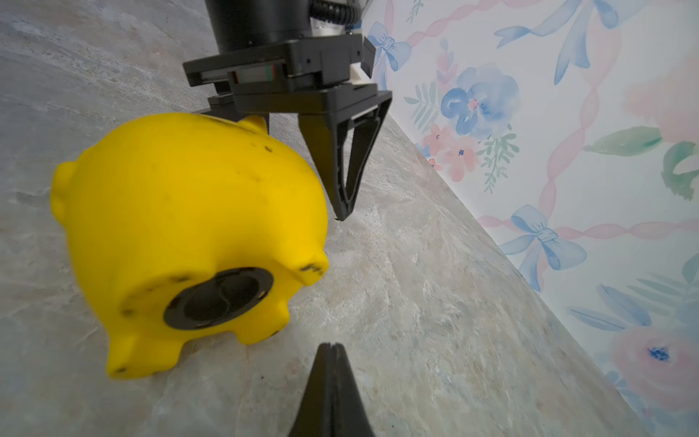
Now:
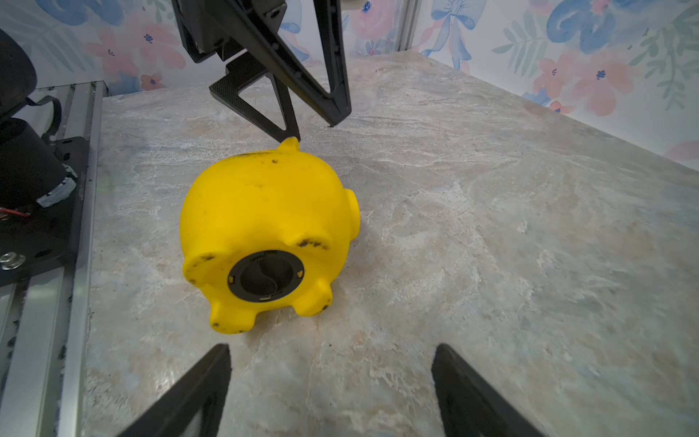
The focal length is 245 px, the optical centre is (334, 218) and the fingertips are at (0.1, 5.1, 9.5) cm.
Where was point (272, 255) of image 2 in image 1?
[247, 272]
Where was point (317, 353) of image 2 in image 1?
[247, 389]
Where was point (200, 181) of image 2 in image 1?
[143, 137]
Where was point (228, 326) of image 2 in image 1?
[138, 370]
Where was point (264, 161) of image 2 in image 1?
[255, 144]
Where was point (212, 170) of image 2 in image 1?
[167, 125]
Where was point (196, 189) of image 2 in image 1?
[137, 150]
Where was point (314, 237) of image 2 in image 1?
[319, 262]
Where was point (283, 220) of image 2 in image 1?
[287, 235]
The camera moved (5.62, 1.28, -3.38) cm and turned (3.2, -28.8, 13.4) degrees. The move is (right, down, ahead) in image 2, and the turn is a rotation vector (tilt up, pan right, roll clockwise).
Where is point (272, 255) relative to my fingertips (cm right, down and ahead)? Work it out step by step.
In image 1: (247, 272)
Lens distortion: small
Corrected for the turn = (247, 272) rotated by (-3.2, 28.8, -13.4) degrees = (389, 289)
Disparity in x = 389 - 272 = 117 px
Pixels from centre = 389 - 334 = 55 px
Depth = (focal length * move right - pixels from centre * move ahead) / disparity = (245 * 5.62 - 55 * (-3.38)) / 117 = (1376.9 - (-185.9)) / 117 = 1562.8 / 117 = 13.4 cm
Right of the camera: about -3.3 cm
Down from the camera: about 1.9 cm
Offset = (right, down, depth) - fingertips = (-3.3, 1.9, 13.4) - (0.1, 5.1, 9.5) = (-3.4, -3.2, 3.9) cm
Would the fingertips close on that exact spot? no
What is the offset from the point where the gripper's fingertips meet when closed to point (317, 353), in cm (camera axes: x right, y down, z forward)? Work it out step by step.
In image 1: (247, 389)
Lens distortion: small
Corrected for the turn = (247, 389) rotated by (-3.2, 28.8, -13.4) degrees = (417, 410)
Disparity in x = 417 - 317 = 100 px
Pixels from centre = 417 - 334 = 83 px
Depth = (focal length * move right - pixels from centre * move ahead) / disparity = (245 * 5.62 - 83 * (-3.38)) / 100 = (1376.9 - (-280.54)) / 100 = 1657.44 / 100 = 16.6 cm
Right of the camera: about -1.1 cm
Down from the camera: about 8.5 cm
Offset = (right, down, depth) - fingertips = (-1.1, 8.5, 16.6) - (0.1, 5.1, 9.5) = (-1.2, 3.4, 7.1) cm
Would the fingertips close on that exact spot? no
